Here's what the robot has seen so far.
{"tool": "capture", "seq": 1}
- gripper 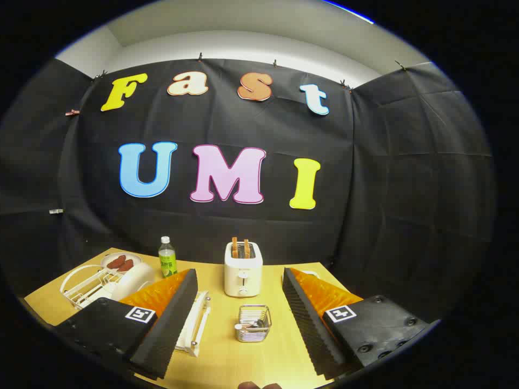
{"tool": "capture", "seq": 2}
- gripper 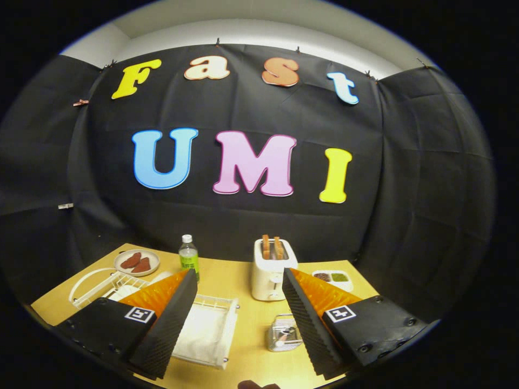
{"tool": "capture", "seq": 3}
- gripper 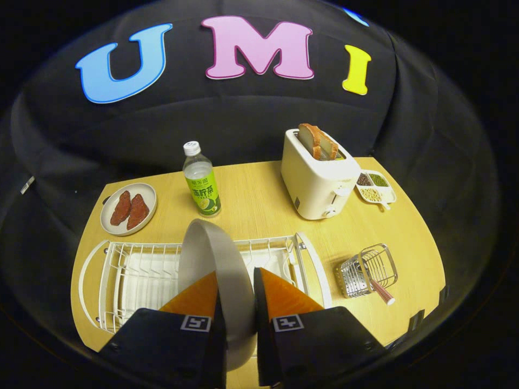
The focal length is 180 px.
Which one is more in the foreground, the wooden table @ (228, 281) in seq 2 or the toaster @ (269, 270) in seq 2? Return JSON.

{"result": "toaster"}

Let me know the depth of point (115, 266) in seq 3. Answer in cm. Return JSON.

{"result_cm": 28.0}

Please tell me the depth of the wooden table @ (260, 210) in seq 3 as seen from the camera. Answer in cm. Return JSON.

{"result_cm": 45.1}

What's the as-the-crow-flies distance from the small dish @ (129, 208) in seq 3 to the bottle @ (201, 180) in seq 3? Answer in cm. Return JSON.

{"result_cm": 26.6}

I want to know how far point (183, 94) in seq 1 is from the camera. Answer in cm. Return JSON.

{"result_cm": 75.3}

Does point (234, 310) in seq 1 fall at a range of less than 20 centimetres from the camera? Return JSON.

{"result": false}

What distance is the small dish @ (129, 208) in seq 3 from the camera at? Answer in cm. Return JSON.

{"result_cm": 39.1}

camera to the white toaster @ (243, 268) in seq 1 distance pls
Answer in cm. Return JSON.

{"result_cm": 49.1}

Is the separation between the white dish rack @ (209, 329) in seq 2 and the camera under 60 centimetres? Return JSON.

{"result": true}

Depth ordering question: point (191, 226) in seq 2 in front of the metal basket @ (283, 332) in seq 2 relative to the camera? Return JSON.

{"result": false}

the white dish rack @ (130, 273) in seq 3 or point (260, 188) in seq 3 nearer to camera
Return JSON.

{"result": "white dish rack @ (130, 273) in seq 3"}

